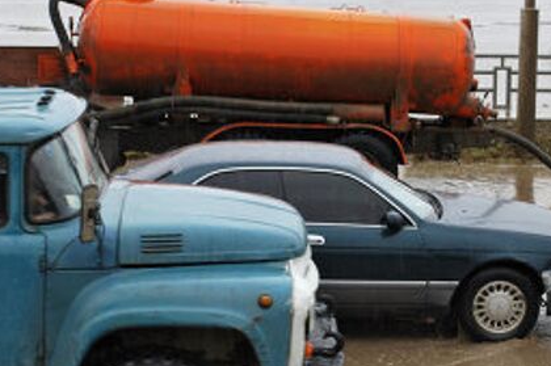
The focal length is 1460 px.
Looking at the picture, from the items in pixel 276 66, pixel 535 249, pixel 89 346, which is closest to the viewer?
pixel 89 346

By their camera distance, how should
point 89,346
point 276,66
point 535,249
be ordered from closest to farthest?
1. point 89,346
2. point 535,249
3. point 276,66

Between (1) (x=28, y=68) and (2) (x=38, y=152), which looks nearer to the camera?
(2) (x=38, y=152)

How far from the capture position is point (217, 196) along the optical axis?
8049 mm

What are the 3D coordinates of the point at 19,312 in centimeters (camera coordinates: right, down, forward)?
(-127, 65, 732)

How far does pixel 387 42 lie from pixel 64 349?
10.3 meters

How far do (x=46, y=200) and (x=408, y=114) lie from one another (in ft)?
34.4

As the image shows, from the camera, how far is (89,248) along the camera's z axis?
288 inches

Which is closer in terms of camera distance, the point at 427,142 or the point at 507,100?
the point at 427,142

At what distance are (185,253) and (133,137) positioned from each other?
1016 cm

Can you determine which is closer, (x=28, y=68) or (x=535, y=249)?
(x=535, y=249)

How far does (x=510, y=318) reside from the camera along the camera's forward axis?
35.6ft

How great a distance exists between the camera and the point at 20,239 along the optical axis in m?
7.31

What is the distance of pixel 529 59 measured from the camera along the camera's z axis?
2018cm

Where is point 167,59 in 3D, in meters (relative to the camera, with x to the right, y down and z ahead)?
(-1.24, -1.42, 16.86)

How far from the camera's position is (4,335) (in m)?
7.33

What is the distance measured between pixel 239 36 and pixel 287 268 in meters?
9.68

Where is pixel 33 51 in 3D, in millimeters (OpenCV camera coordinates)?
(-3100, -1683, 18878)

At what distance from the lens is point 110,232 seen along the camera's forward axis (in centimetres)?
737

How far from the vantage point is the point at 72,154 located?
7635 millimetres

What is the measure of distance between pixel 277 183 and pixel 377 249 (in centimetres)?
91

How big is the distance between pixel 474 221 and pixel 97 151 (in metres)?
3.77

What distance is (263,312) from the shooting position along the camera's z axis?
728cm
